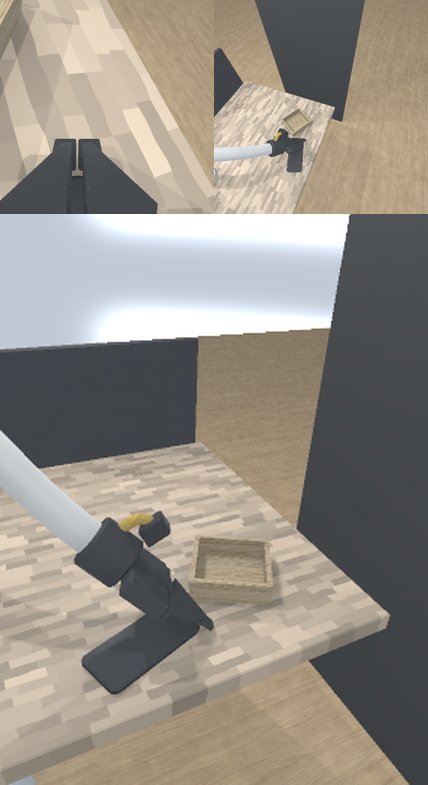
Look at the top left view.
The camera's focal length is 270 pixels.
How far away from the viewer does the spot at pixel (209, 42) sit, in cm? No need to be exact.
192 centimeters
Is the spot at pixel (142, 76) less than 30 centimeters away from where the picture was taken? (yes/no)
Yes
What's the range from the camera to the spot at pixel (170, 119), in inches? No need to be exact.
7 inches
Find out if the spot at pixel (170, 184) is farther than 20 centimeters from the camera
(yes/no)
No
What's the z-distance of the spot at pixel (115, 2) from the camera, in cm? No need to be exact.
173 centimeters
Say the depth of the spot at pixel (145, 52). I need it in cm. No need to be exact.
156 centimeters
